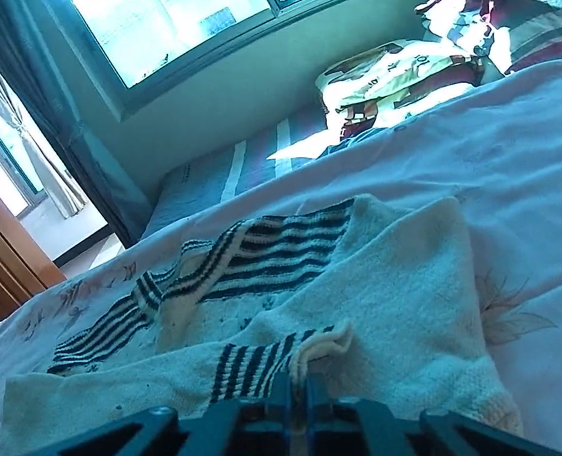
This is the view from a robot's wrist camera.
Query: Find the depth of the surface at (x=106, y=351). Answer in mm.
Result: 342 mm
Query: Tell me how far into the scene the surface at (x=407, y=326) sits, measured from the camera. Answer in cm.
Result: 19.8 cm
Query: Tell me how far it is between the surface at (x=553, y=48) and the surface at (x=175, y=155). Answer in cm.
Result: 167.3 cm
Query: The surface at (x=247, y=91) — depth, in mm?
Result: 1818 mm
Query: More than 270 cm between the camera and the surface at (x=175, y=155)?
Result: no
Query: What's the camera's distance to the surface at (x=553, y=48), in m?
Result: 0.942 m
